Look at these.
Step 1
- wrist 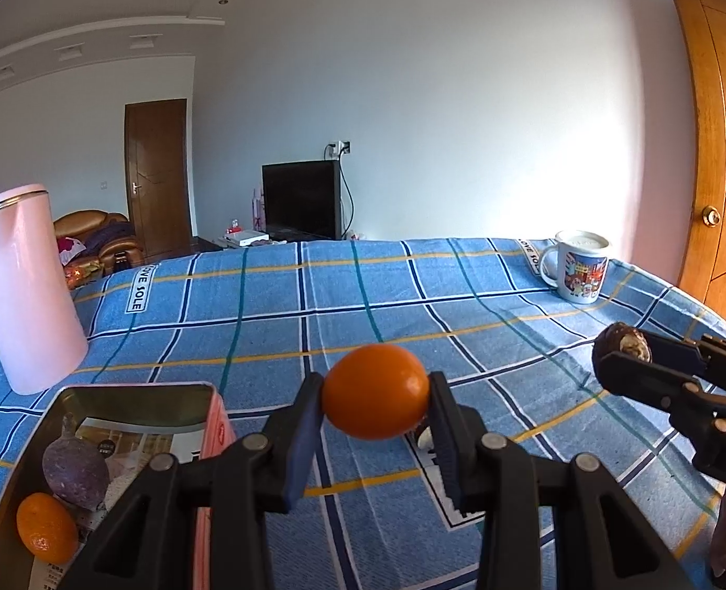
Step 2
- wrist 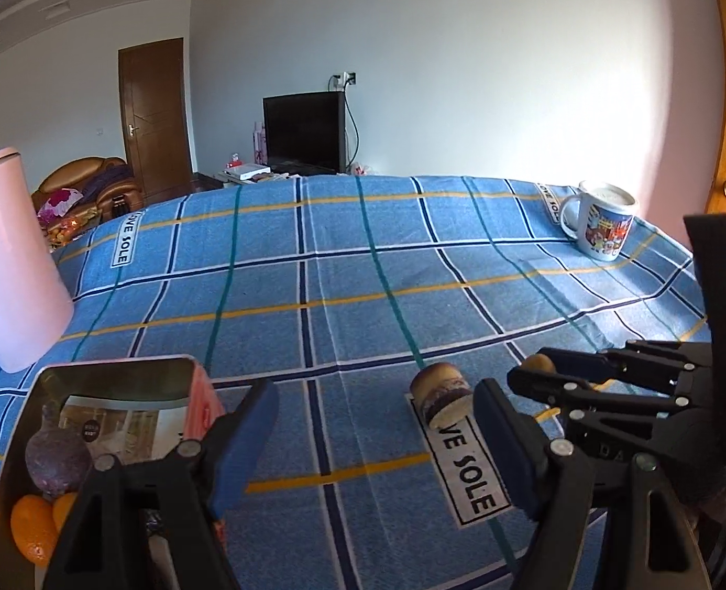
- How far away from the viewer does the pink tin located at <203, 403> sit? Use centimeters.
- 14.9 cm
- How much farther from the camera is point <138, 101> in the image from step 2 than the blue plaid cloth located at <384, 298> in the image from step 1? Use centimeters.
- 224.2 cm
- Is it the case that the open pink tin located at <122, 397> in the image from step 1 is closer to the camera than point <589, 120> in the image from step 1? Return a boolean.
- true
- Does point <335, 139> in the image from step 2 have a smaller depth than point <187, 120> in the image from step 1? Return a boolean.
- true
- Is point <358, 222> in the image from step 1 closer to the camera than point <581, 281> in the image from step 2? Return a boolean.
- false
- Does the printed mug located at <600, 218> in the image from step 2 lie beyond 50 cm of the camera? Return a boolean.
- false
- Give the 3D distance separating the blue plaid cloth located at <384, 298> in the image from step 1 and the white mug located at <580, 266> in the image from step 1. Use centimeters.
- 29.6 cm
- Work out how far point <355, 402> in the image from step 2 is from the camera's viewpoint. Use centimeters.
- 19.4 cm
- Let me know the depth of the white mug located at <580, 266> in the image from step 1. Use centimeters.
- 39.1 cm
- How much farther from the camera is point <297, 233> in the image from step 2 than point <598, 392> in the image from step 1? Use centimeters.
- 13.0 cm
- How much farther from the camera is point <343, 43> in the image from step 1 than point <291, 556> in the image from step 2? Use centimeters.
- 132.7 cm
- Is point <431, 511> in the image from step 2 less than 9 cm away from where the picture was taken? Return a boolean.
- false
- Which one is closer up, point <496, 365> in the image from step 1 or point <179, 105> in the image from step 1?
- point <496, 365> in the image from step 1
